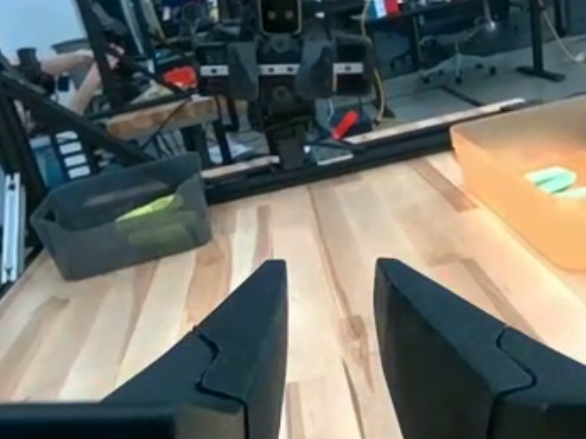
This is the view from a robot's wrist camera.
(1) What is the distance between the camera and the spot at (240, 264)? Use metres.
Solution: 0.578
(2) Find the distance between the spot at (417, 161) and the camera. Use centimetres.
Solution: 75.1
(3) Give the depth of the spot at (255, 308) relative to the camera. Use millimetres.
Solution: 85
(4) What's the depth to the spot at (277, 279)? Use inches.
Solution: 3.8
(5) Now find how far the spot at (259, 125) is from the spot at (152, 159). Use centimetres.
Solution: 14.9
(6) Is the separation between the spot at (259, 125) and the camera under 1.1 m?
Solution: yes
